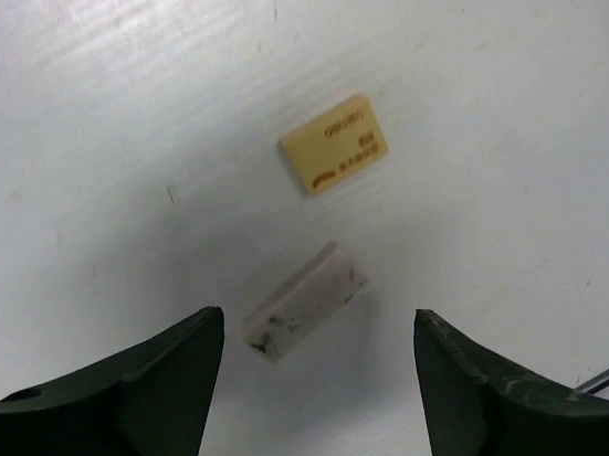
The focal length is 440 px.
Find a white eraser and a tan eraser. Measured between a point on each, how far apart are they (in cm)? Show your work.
White eraser: pixel (307, 300), depth ~ 17.0 cm
Tan eraser: pixel (333, 144), depth ~ 14.7 cm
Gap in the image plane ~ 5.6 cm
Depth gap = 17.0 - 14.7 = 2.3 cm
Distance = sqrt(gap in the image plane**2 + depth gap**2) = sqrt(5.6**2 + 2.3**2) = 6.1 cm
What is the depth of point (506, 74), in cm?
16.4
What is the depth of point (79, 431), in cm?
6.7
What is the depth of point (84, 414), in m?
0.068
